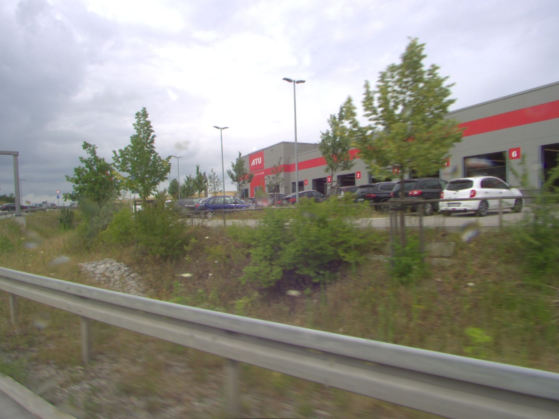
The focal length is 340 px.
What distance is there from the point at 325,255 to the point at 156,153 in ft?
25.8

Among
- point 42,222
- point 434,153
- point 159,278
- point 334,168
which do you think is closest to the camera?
point 434,153

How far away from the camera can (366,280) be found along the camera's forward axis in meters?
8.34

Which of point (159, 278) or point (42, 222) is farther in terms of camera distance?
point (42, 222)

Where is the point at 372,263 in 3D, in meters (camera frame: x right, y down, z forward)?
(2.49, 1.38, 9.26)

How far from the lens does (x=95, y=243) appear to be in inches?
630

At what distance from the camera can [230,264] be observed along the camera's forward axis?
11.5 meters

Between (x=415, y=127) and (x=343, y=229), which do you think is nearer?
(x=415, y=127)

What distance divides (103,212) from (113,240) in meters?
4.45

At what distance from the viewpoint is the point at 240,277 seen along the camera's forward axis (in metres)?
10.8

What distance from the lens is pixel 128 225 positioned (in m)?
15.0

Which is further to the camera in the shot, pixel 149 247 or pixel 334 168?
pixel 334 168

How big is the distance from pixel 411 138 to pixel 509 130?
20.0 metres

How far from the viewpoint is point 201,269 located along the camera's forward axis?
11776 millimetres

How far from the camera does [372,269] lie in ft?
29.5

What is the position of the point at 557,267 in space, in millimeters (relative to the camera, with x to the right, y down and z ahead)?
(5708, 1153, 7305)

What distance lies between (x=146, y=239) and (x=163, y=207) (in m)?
1.37

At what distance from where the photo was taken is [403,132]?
675cm

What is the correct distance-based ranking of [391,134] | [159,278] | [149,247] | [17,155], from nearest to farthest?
[391,134], [159,278], [149,247], [17,155]

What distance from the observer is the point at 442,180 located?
1102 inches

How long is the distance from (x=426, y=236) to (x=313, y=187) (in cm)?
3486

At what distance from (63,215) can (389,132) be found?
5062 cm

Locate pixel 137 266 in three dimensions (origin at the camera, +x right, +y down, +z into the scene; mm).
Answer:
(-5087, 1967, 12050)
